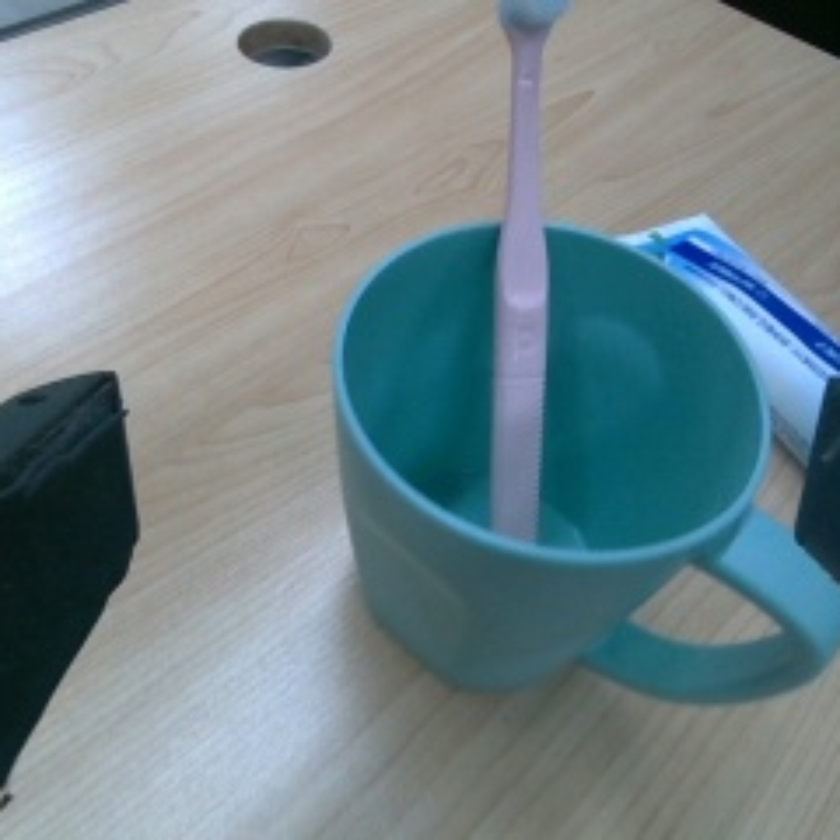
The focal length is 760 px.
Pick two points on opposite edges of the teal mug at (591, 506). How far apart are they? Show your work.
Real span ≈ 11.1 cm
Edges: (591, 232), (591, 666)
Span in the image = 666 - 232 = 434 px
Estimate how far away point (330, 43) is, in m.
0.402
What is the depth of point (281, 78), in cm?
37.8
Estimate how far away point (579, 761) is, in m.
0.204
